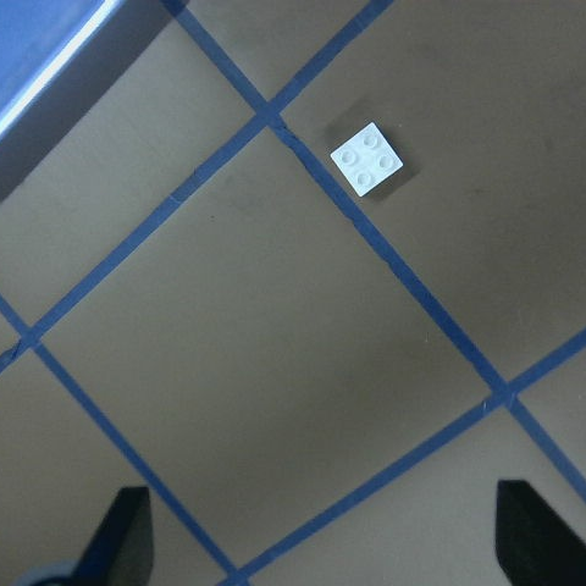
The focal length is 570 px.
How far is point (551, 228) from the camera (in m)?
0.346
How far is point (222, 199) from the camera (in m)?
0.377
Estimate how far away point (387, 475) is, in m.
0.392
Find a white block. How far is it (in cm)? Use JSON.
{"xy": [366, 159], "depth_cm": 33.9}
